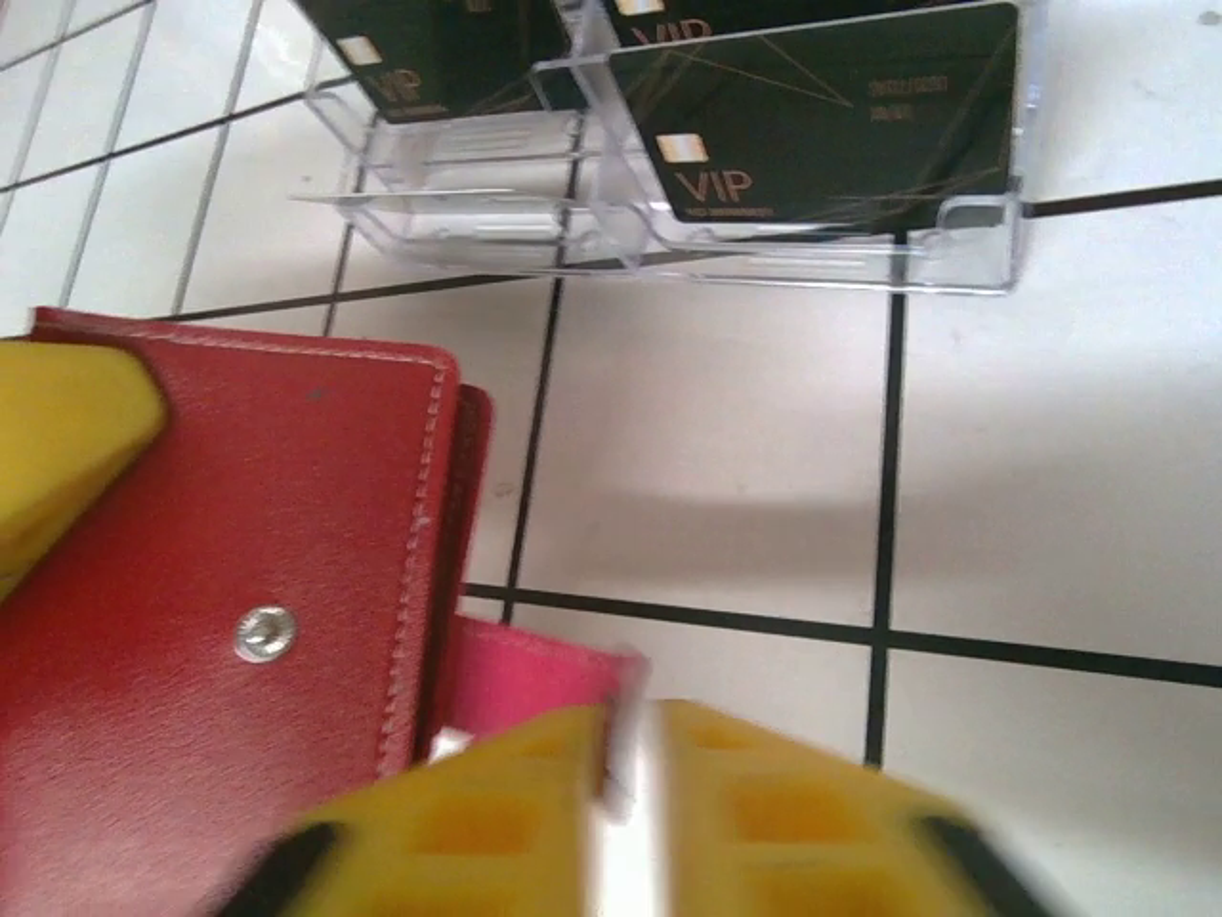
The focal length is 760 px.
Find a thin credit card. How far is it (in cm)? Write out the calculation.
Pixel: (860, 123)
Edges: (648, 154), (1013, 108)
Span in pixels = sqrt((1013 - 648)**2 + (154 - 108)**2) = 368 px
True span ~ 8.4 cm
Depth = focal length * true span / span in pixels = 760 * 8.4 / 368 = 17.3 cm
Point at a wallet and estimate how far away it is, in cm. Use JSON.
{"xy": [239, 648], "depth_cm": 12.2}
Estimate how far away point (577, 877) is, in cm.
6.0
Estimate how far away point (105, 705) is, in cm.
12.0
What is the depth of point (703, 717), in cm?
8.4
